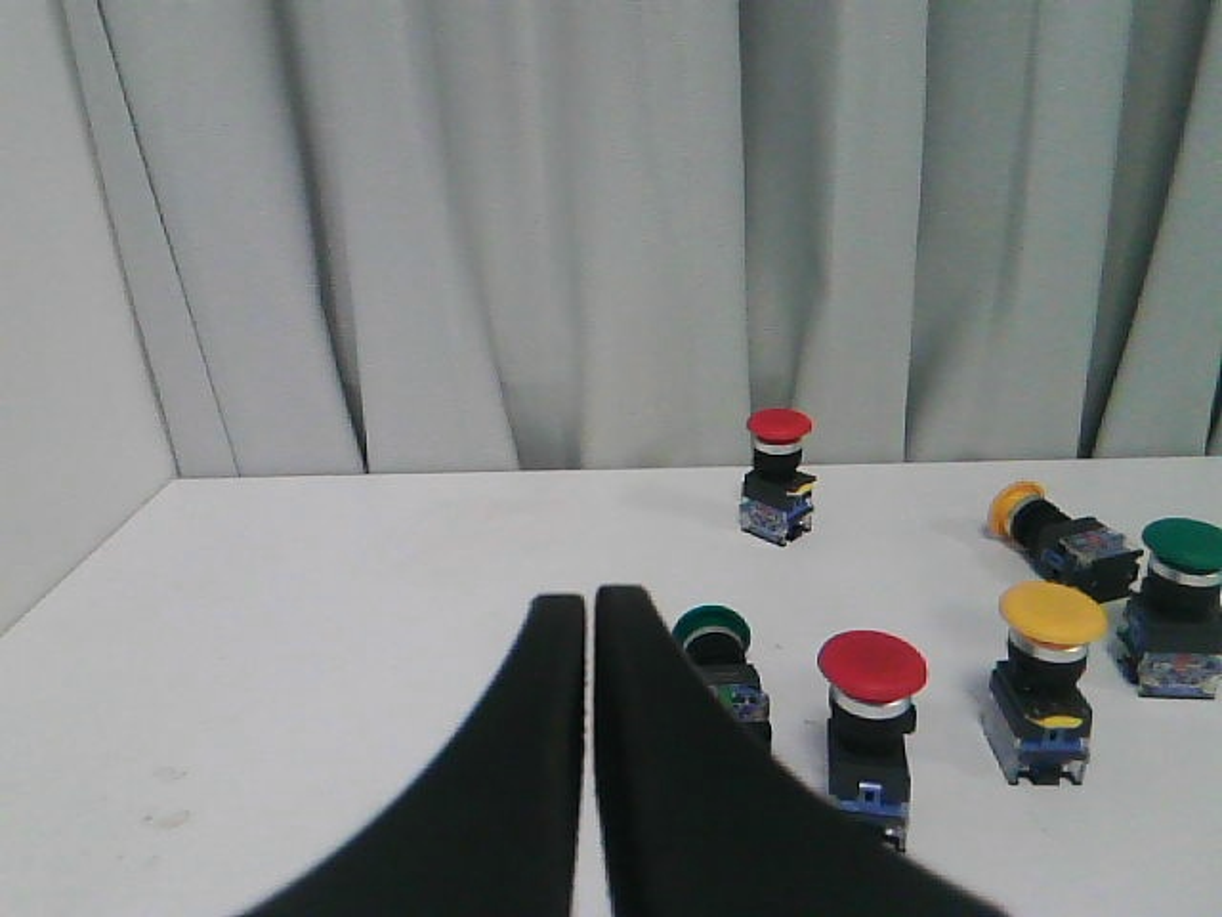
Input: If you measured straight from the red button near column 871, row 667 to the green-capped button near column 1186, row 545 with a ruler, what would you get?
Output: About 161 mm.
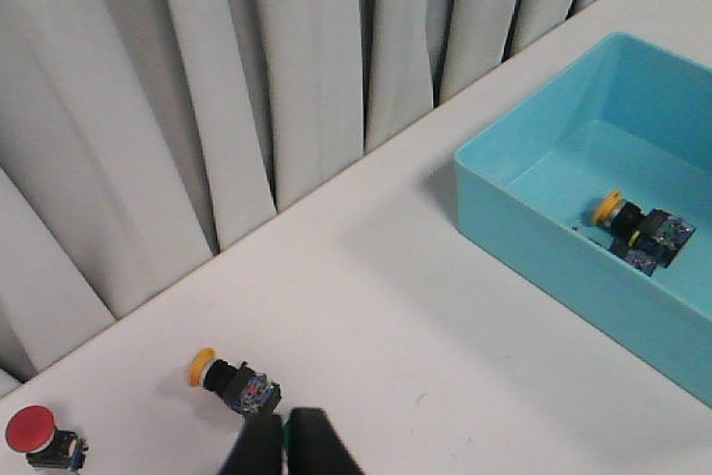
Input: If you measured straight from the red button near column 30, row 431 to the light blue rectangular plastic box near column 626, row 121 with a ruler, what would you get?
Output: About 639 mm.
